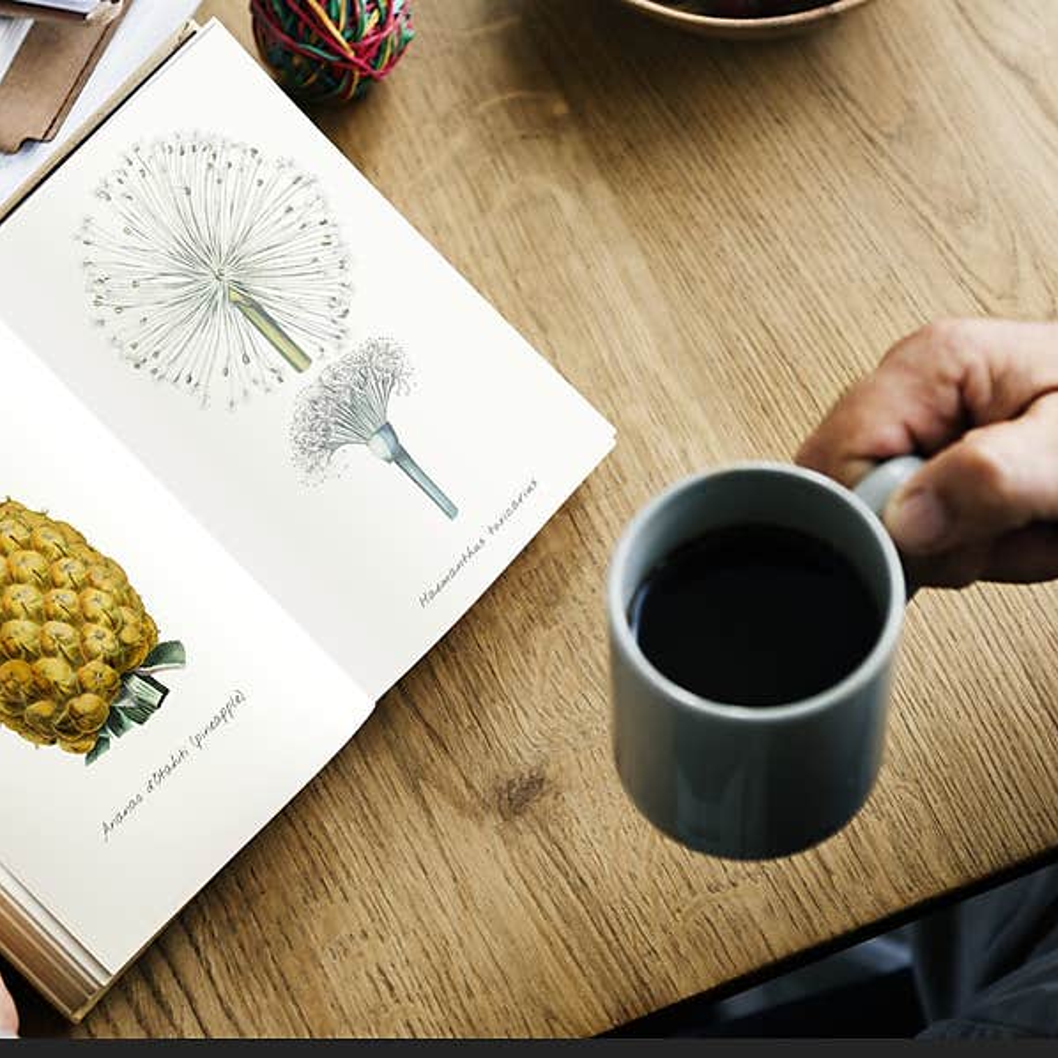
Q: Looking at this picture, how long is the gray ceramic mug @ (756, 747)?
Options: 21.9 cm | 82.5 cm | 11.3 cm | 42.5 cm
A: 11.3 cm
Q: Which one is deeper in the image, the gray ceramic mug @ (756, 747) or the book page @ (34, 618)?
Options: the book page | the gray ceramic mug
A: the book page
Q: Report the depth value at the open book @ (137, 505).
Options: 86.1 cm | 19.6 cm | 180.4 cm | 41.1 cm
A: 86.1 cm
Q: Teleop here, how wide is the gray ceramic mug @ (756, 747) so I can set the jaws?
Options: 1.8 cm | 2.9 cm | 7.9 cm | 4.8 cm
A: 7.9 cm
